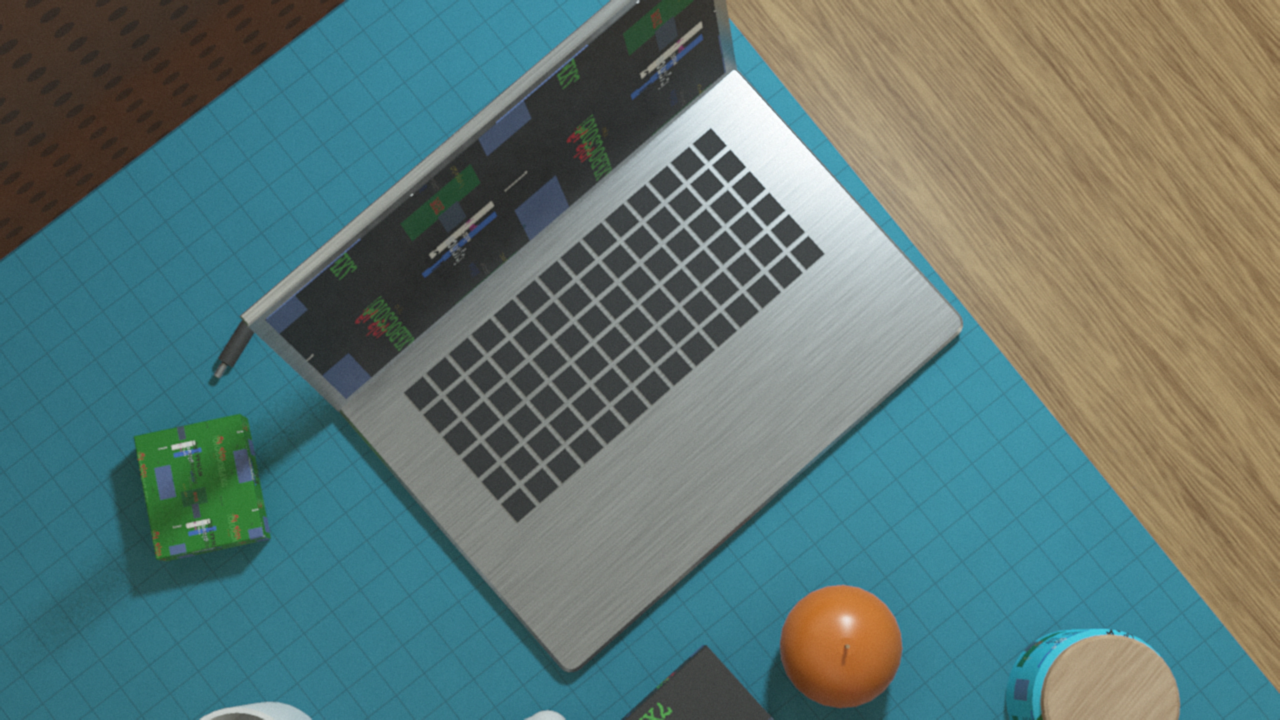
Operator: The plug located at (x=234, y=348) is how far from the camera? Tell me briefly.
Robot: Looks like 5 feet.
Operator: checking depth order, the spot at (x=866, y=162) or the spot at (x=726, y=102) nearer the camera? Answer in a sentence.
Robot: That would be the spot at (x=726, y=102).
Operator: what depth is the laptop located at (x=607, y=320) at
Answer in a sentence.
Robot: I'd say 5 feet.
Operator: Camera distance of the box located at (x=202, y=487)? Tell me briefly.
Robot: Looks like 4 feet.
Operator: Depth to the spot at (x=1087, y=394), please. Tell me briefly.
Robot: Depth: 7 feet.
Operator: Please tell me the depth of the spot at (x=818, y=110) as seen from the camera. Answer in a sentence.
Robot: It's 7 feet away.
